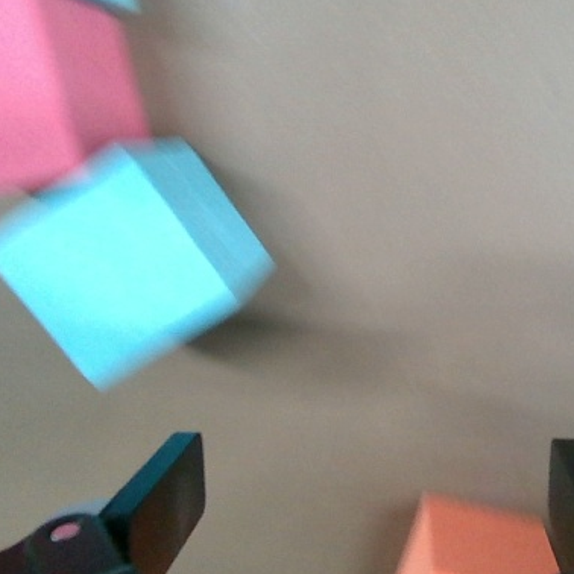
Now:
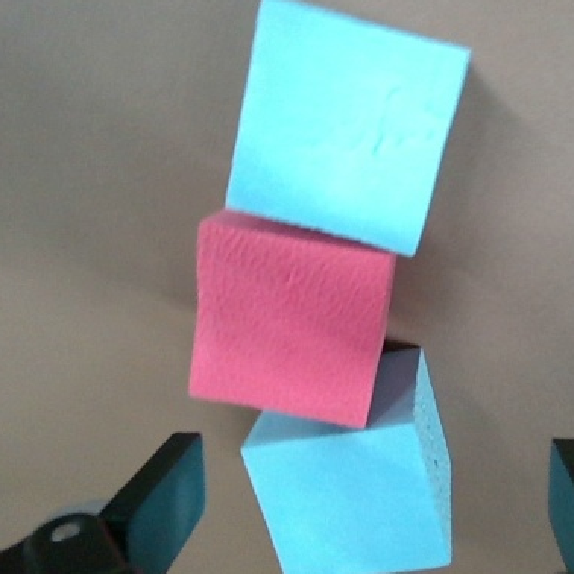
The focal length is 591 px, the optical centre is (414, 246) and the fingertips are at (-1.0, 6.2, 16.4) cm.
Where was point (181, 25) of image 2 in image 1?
out of view
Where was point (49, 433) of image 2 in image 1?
out of view
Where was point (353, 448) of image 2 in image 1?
[92, 211]
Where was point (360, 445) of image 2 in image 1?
[98, 204]
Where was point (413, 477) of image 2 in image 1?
[158, 215]
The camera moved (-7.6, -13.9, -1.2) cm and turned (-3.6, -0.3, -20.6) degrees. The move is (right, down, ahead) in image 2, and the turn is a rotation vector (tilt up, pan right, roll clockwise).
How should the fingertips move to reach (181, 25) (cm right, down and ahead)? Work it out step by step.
Match in image 1: out of view, so can't triangulate
Depth by eye ≈ 21.8 cm
Right of the camera = (x − centre x) × depth / focal length = (181 − 414) × 21.8 / 591 = -8.6 cm
Down from the camera = (y − centre y) × depth / focal length = (25 − 246) × 21.8 / 591 = -8.2 cm
From the fingertips = (right, down, depth) − fingertips = (-8.6, -8.2, 21.8) − (-1.0, 6.2, 16.4) = (-7.6, -14.4, 5.4) cm
Would the fingertips close on that exact spot? no
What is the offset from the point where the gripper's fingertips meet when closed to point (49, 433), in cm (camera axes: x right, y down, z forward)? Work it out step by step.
Match in image 1: out of view, so can't triangulate
Depth by eye ≈ 27.0 cm
Right of the camera ≈ -16.9 cm
Down from the camera ≈ 8.7 cm
From the fingertips = (right, down, depth) − fingertips = (-16.9, 8.7, 27.0) − (-1.0, 6.2, 16.4) = (-15.9, 2.5, 10.6) cm
Would the fingertips close on that exact spot? no
